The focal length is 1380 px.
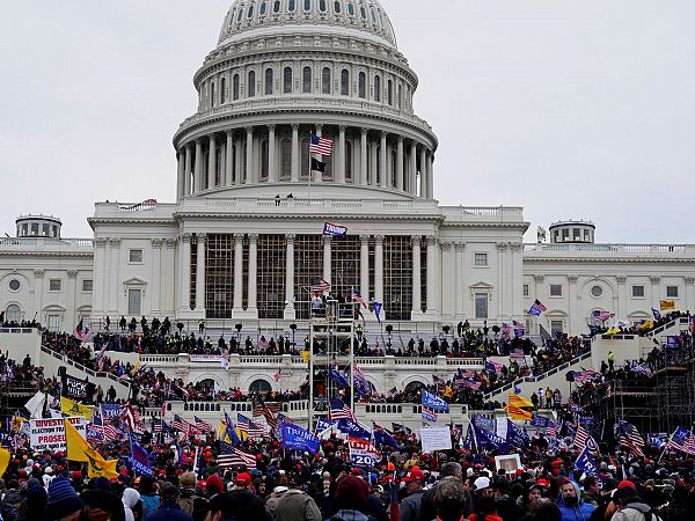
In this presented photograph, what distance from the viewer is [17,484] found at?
20416 mm

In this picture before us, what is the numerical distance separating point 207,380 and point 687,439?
1633 inches

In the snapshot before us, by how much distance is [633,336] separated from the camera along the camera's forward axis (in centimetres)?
7075

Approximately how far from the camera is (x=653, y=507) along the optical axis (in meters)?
16.3

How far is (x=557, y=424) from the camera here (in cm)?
5193

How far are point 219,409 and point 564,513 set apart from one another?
4531 cm

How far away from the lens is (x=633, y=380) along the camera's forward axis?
60366 mm

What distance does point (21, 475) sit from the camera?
73.1 ft

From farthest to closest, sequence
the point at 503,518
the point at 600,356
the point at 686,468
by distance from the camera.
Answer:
the point at 600,356, the point at 686,468, the point at 503,518

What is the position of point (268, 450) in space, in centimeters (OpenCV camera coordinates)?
(-201, 482, 3477)

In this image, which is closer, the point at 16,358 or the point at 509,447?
the point at 509,447

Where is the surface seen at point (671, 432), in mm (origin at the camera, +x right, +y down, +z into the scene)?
(13470, 7162, 57773)

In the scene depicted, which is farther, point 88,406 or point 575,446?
point 88,406

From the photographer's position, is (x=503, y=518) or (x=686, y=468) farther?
(x=686, y=468)

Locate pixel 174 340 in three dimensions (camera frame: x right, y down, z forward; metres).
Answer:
(-9.93, 4.62, 78.66)

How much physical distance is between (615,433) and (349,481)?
1448 inches

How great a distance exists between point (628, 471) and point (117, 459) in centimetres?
1127

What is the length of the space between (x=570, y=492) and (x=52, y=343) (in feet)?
202

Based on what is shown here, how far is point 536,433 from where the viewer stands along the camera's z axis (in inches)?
1974

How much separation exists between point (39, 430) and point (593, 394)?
3643 centimetres

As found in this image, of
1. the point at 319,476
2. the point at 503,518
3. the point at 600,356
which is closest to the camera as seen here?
the point at 503,518

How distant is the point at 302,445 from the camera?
31.2 m

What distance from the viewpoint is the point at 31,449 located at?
33.2m
